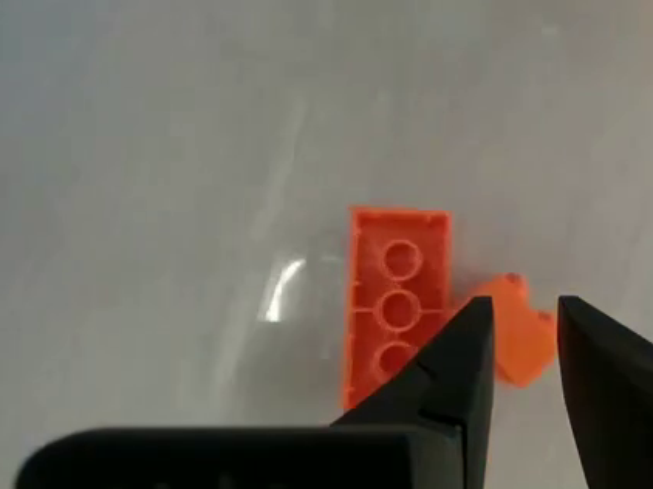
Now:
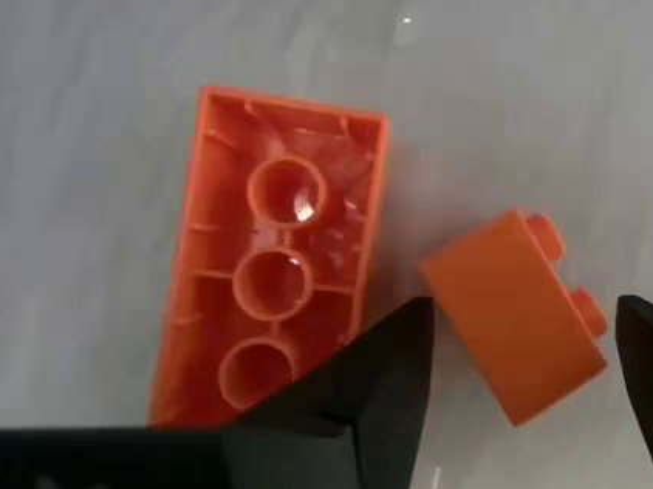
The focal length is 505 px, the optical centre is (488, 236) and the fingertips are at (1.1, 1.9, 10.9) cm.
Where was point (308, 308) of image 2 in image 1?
[419, 323]
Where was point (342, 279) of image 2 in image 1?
[435, 304]
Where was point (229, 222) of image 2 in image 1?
[371, 278]
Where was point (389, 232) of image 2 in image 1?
[455, 278]
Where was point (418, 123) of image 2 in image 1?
[464, 214]
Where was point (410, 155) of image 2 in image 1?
[463, 233]
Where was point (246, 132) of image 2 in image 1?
[375, 228]
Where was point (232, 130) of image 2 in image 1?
[368, 228]
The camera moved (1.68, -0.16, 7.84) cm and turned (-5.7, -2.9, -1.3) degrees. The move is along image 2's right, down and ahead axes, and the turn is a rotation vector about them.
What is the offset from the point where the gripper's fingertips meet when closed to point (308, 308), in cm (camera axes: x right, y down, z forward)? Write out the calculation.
In image 1: (419, 323)
Lens distortion: small
With the camera's turn undone = (419, 323) rotated by (5.7, 2.9, 1.3) degrees = (444, 270)
Shift in x = 444 - 308 = 136 px
Pixels from centre = 444 - 488 = -44 px
Depth = (focal length * move right - pixels from centre * move ahead) / shift = (505 * 1.68 - (-44) * 7.84) / 136 = (848.4 - (-344.96)) / 136 = 1193.36 / 136 = 8.8 cm
Right of the camera = (x - centre x) * depth / focal length = (308 - 488) * 8.8 / 505 = -3.1 cm
Down from the camera = (y - centre y) * depth / focal length = (308 - 236) * 8.8 / 505 = 1.3 cm
From the fingertips = (right, down, depth) - fingertips = (-3.1, 1.3, 8.8) - (1.1, 1.9, 10.9) = (-4.2, -0.6, -2.1) cm
Is that point where the fingertips would close? maybe
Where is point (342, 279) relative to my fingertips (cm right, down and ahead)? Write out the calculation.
In image 1: (435, 304)
Lens distortion: small
With the camera's turn undone = (435, 304) rotated by (5.7, 2.9, 1.3) degrees = (460, 252)
Shift in x = 460 - 342 = 118 px
Pixels from centre = 460 - 488 = -28 px
Depth = (focal length * move right - pixels from centre * move ahead) / shift = (505 * 1.68 - (-28) * 7.84) / 118 = (848.4 - (-219.52)) / 118 = 1067.92 / 118 = 9.1 cm
Right of the camera = (x - centre x) * depth / focal length = (342 - 488) * 9.1 / 505 = -2.6 cm
Down from the camera = (y - centre y) * depth / focal length = (279 - 236) * 9.1 / 505 = 0.8 cm
From the fingertips = (right, down, depth) - fingertips = (-2.6, 0.8, 9.1) - (1.1, 1.9, 10.9) = (-3.7, -1.1, -1.8) cm
Is that point where the fingertips would close? maybe
